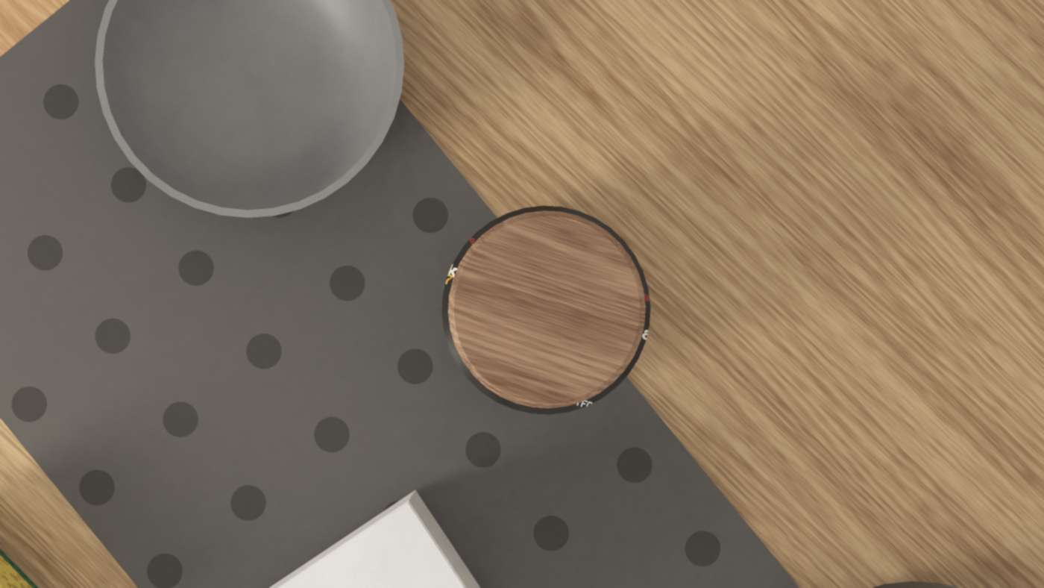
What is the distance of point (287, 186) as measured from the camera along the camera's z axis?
30.76 inches

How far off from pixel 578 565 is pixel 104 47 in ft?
0.913

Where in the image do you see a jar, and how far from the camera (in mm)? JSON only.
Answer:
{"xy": [546, 310], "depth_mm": 668}

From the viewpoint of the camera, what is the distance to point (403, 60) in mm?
766

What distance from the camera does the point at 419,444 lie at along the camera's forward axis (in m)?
0.797

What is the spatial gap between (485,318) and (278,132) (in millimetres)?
170

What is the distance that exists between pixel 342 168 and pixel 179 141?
0.069 meters

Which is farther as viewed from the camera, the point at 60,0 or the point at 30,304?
the point at 60,0

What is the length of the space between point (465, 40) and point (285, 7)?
7.4cm

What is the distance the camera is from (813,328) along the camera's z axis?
0.799 metres

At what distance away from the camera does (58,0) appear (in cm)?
157.7

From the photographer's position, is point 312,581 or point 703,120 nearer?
point 312,581

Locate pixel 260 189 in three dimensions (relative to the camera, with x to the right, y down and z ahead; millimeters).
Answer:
(-104, -41, 781)

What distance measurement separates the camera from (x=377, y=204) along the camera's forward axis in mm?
799

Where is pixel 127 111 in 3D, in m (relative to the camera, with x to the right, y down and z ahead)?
(-0.155, -0.072, 0.776)

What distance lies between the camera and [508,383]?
667mm

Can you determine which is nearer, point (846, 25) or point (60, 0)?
point (846, 25)

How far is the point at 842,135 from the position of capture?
2.625 ft
